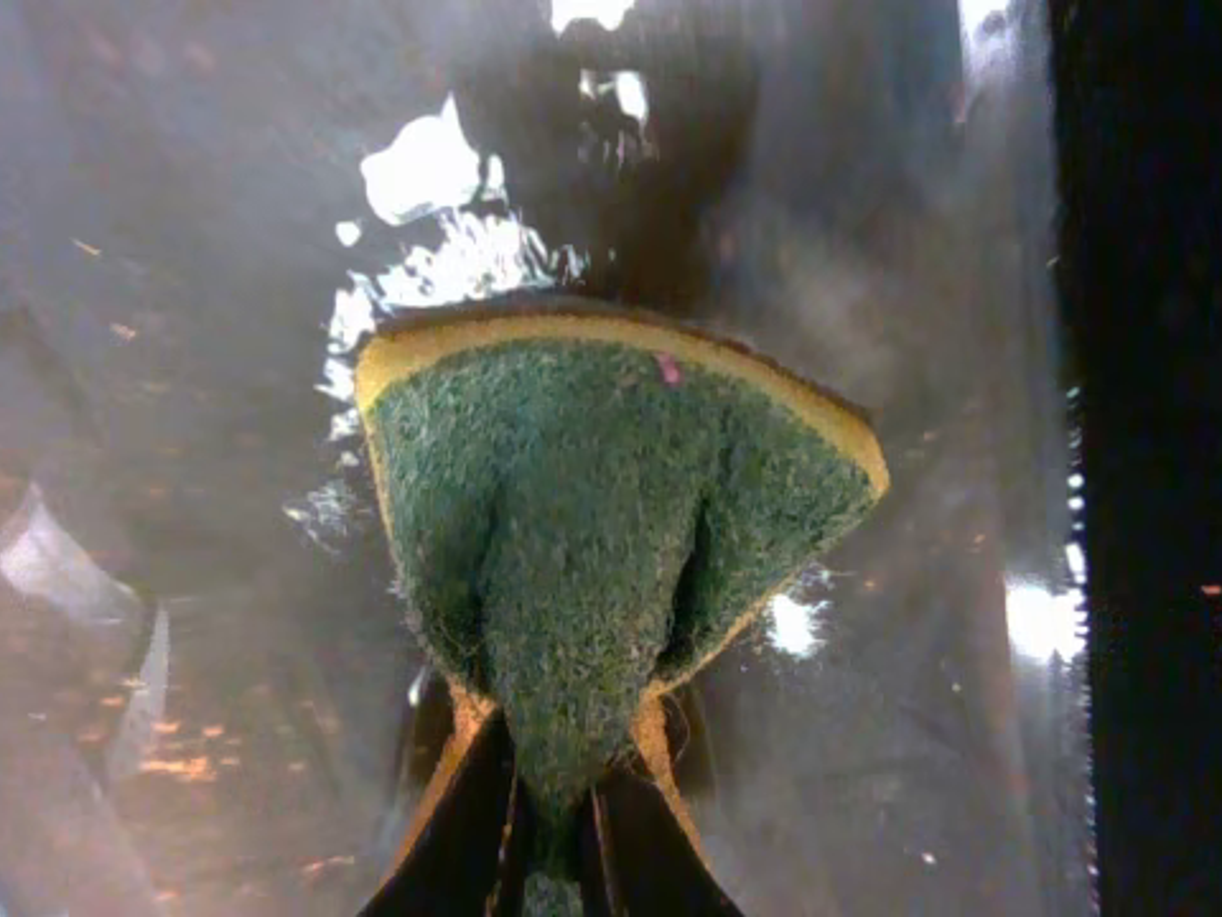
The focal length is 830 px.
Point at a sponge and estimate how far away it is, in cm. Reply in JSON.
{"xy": [622, 472], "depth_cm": 8.1}
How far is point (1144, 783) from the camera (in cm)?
11.0
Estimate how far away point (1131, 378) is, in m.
0.094
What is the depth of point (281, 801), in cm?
12.8
